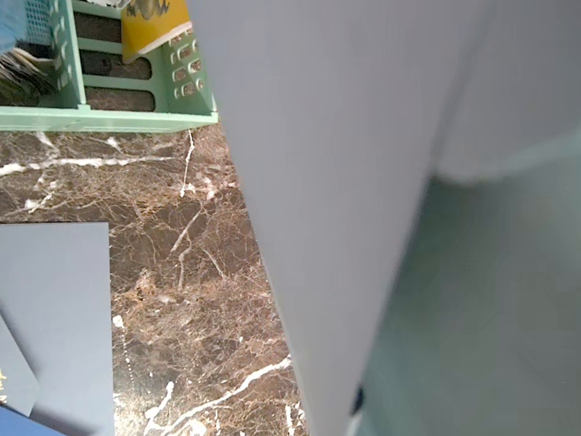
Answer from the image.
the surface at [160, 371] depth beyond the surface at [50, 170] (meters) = 0.058
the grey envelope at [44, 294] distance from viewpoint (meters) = 0.321
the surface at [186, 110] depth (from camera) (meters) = 0.329
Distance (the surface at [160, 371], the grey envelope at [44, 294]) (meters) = 0.116
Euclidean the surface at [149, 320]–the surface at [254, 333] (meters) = 0.111
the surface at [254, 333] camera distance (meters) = 0.432
